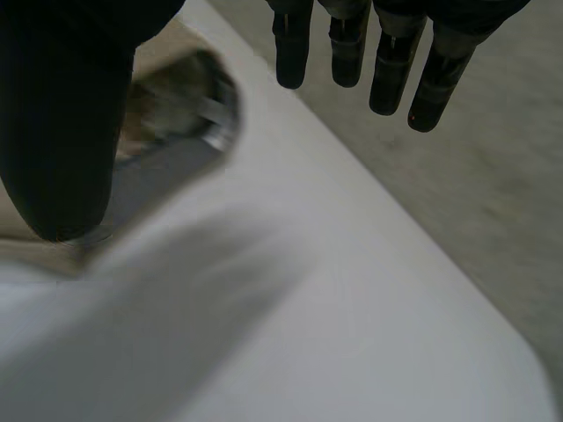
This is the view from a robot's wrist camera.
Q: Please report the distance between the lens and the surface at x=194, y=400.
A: About 18cm.
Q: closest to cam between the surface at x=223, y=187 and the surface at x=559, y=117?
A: The surface at x=223, y=187 sits closer.
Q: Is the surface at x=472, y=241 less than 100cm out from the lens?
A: Yes
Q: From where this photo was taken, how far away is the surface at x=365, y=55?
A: 64cm, roughly.
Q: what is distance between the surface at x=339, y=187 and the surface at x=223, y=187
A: 24cm or so.
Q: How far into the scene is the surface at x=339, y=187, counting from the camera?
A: The depth is 52cm.
